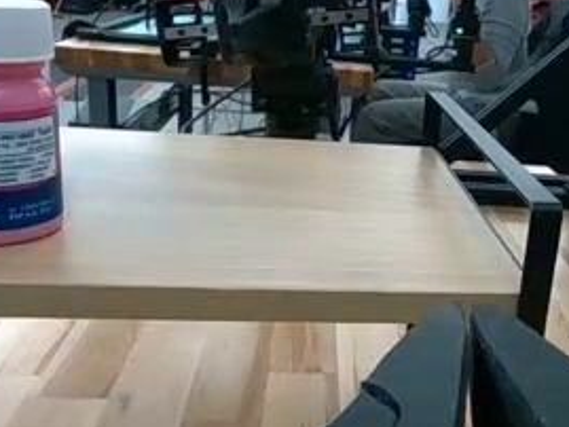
1. Is the table @ (x=263, y=212) at a shallower depth than pixel (x=529, y=263)?
Options: No | Yes
No
2. closest to cam between pixel (x=58, y=208) and pixel (x=115, y=398)?
Options: pixel (x=58, y=208) | pixel (x=115, y=398)
pixel (x=58, y=208)
3. Work out whether pixel (x=267, y=385) or pixel (x=94, y=258) is the more distant one.
Options: pixel (x=267, y=385) | pixel (x=94, y=258)
pixel (x=267, y=385)
4. Quick check: how far is the table @ (x=263, y=212) from pixel (x=318, y=180)?
Options: 2.6 cm | 1.3 cm | 9.7 cm | 5.0 cm
5.0 cm
5. Camera-to-pixel (x=127, y=184) range?
Options: 17.3 cm | 9.5 cm | 31.3 cm
31.3 cm
6. Estimate depth: pixel (x=318, y=180).
Options: 17.4 cm | 33.0 cm
33.0 cm
